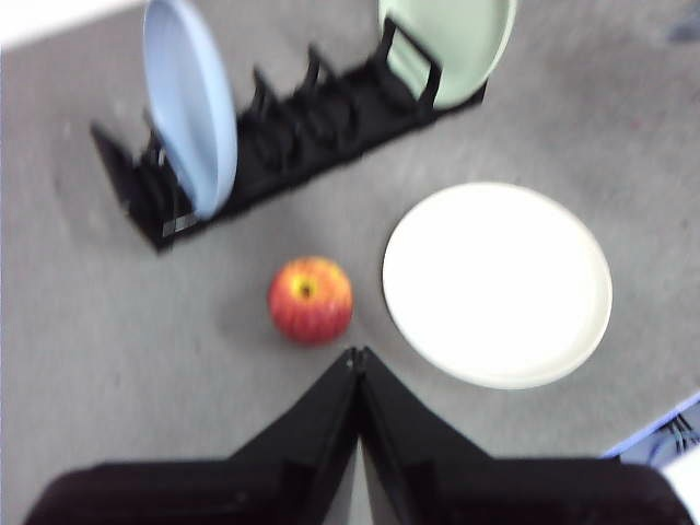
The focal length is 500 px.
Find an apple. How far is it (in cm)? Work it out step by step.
Pixel: (311, 300)
Edge pixels: (310, 257), (310, 345)
Span in the image = 345 - 257 = 88 px
Actual span: about 7.5 cm
Depth = focal length * actual span / span in the image = 500 * 7.5 / 88 = 42.6 cm
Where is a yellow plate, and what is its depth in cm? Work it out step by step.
Pixel: (498, 282)
Edge pixels: (383, 286), (611, 286)
Span in the image = 611 - 383 = 228 px
Actual span: about 20.3 cm
Depth = focal length * actual span / span in the image = 500 * 20.3 / 228 = 44.5 cm
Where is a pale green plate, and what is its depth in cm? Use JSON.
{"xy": [454, 44], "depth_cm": 53.1}
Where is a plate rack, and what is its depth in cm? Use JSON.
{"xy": [295, 131], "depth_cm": 49.2}
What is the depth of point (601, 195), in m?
0.52
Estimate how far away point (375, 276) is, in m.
0.48
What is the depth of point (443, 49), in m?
0.54
